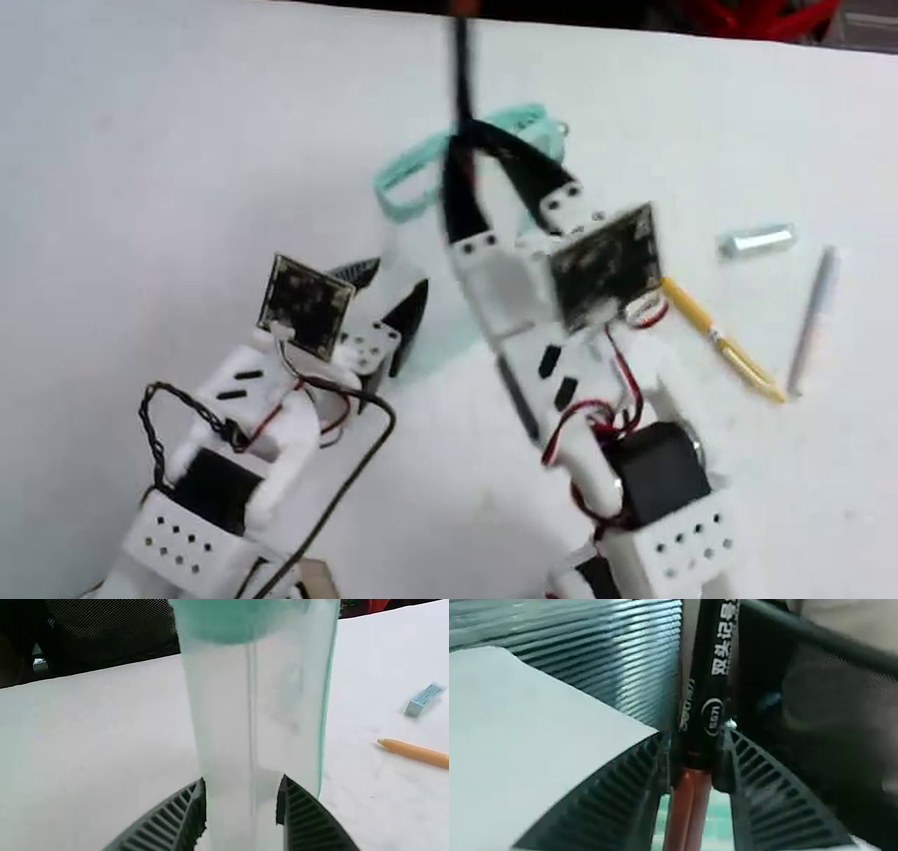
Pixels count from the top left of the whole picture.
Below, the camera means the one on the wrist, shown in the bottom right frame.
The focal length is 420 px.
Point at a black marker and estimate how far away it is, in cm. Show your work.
Location: (716, 615)
Edges: (692, 664), (728, 670)
Size in the image = sqrt((728 - 692)^2 + (670 - 664)^2) = 36 px
Actual size: about 1.1 cm
Distance = focal length * actual size / size in the image = 420 * 1.1 / 36 = 12.8 cm
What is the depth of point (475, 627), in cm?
80.3
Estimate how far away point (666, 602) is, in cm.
124.6
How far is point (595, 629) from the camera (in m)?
1.056
